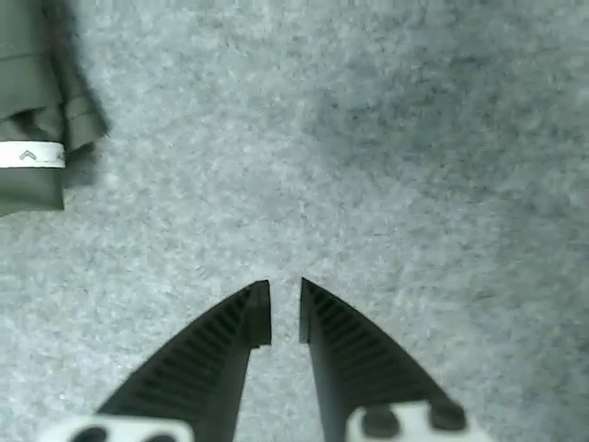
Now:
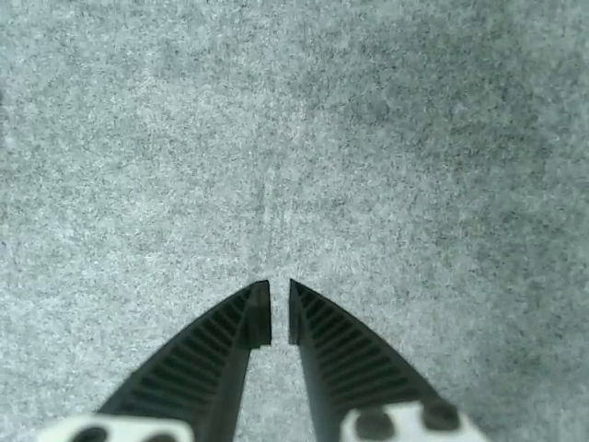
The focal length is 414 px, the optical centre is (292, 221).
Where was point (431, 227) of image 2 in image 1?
[579, 332]
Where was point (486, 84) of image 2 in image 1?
out of view
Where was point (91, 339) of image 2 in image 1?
hidden
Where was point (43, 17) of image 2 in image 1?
[178, 40]
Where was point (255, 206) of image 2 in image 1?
[388, 287]
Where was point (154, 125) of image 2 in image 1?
[290, 184]
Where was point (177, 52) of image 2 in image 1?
[335, 105]
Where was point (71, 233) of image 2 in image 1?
[168, 289]
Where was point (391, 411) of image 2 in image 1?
on the gripper
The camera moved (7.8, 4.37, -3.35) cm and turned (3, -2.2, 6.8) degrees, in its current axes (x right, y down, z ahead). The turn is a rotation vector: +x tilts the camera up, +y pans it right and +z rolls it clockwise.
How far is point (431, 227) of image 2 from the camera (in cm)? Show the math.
Match in image 1: (579, 332)
Lens distortion: small
With the camera's turn undone = (579, 332) rotated by (-3, 2.2, -6.8) degrees = (620, 322)
Shift in x = 620 − 431 = 189 px
Pixels from centre = 620 − 292 = 328 px
Depth = (focal length × move right − pixels from centre × move ahead) / shift = (414 × 7.8 − 328 × (-3.35)) / 189 = (3229.2 − (-1098.8)) / 189 = 4328 / 189 = 22.9 cm
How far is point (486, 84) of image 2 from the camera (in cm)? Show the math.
Match in image 1: out of view, so can't triangulate
Estimated depth ≈ 20.9 cm
